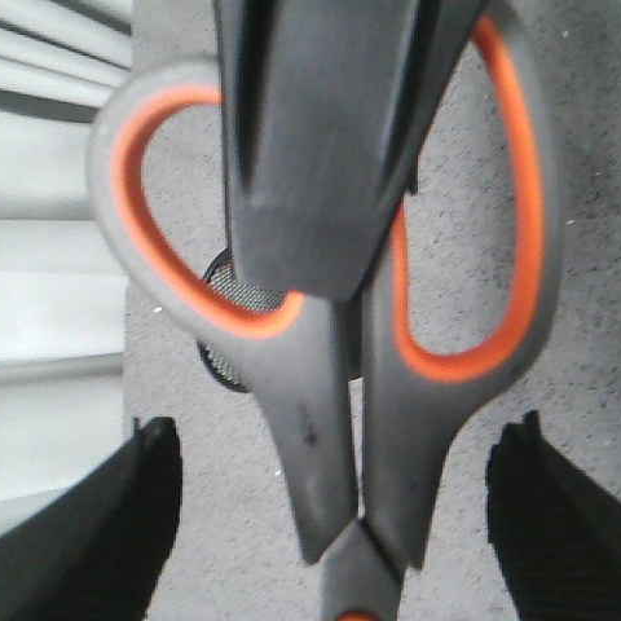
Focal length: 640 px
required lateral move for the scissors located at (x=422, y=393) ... Right
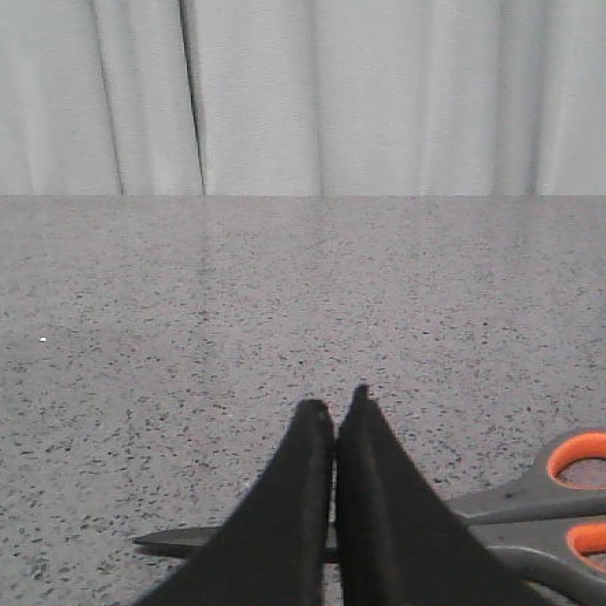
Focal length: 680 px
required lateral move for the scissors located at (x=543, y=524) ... Right
